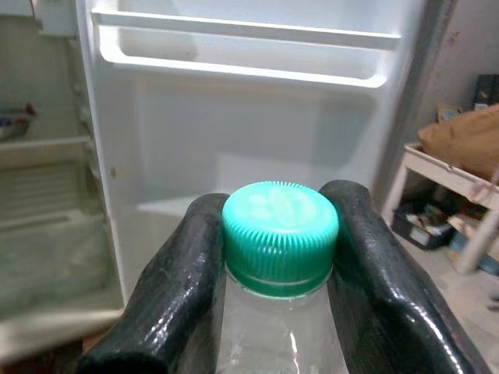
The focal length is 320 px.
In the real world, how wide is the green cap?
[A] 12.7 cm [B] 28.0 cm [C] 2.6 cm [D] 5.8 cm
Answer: [C]
